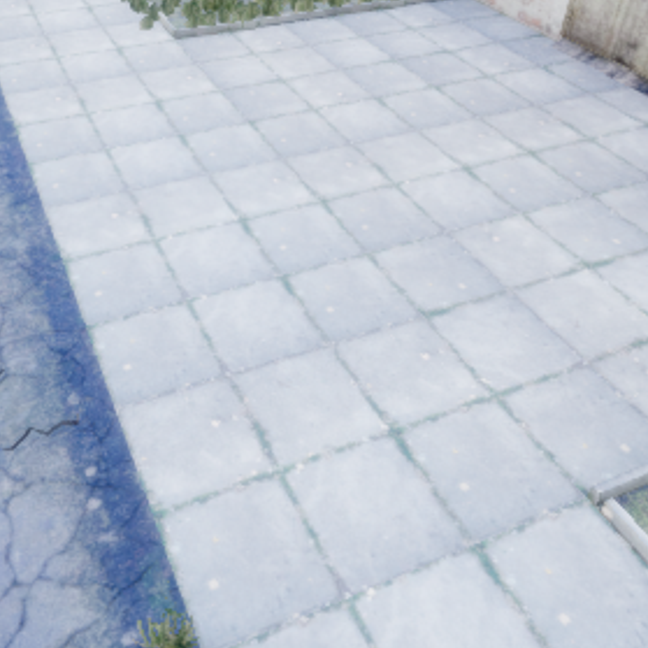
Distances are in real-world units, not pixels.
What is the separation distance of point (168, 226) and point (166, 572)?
3.80 m

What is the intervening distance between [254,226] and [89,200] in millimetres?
1929

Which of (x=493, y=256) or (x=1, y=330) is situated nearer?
(x=1, y=330)

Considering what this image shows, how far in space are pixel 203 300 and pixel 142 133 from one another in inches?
130

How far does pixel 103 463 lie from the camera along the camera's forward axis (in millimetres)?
5795

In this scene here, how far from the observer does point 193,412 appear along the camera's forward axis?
6245mm

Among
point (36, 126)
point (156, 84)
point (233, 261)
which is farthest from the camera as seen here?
point (156, 84)

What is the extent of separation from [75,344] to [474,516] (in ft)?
11.5

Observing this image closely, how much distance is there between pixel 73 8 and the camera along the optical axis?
12.2 metres

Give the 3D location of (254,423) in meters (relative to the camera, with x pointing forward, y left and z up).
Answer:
(6.25, 0.60, -0.76)

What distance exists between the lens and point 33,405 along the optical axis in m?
6.03

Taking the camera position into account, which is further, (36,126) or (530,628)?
(36,126)

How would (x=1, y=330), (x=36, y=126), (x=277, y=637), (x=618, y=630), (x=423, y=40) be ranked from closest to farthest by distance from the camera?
(x=277, y=637), (x=618, y=630), (x=1, y=330), (x=36, y=126), (x=423, y=40)

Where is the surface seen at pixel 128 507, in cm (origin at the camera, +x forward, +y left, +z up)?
(558, 144, -128)

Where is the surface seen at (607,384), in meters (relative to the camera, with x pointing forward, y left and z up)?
(7.05, -2.33, -0.42)

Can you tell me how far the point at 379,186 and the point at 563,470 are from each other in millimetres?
3856

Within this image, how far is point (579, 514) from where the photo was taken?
6.09 m

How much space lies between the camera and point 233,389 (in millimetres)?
6465

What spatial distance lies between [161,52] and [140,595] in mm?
8600

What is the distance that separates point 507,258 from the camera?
26.7ft

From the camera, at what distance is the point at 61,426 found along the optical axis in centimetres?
597

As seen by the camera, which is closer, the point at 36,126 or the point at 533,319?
the point at 533,319

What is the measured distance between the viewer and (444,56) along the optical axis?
11.8 m
